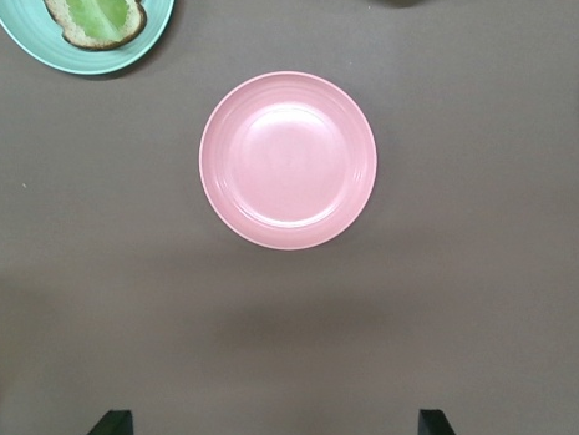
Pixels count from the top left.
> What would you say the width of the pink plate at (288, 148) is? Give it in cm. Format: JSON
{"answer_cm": 19.6}
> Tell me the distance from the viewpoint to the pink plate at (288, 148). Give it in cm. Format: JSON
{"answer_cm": 55.4}
